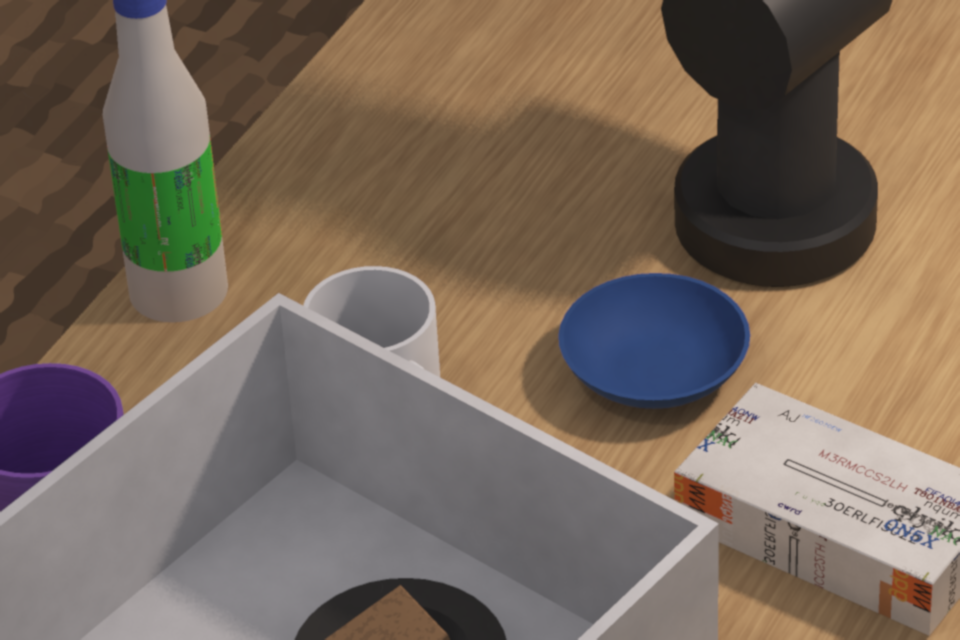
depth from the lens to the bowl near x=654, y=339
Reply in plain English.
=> About 2.01m.
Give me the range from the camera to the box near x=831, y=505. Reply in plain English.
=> 1.85m.
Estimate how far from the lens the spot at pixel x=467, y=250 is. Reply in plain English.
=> The spot at pixel x=467, y=250 sits about 2.09m away.
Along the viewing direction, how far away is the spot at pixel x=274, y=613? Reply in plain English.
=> 1.86m, roughly.
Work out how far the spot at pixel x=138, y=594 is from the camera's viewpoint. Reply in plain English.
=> Close to 1.87m.
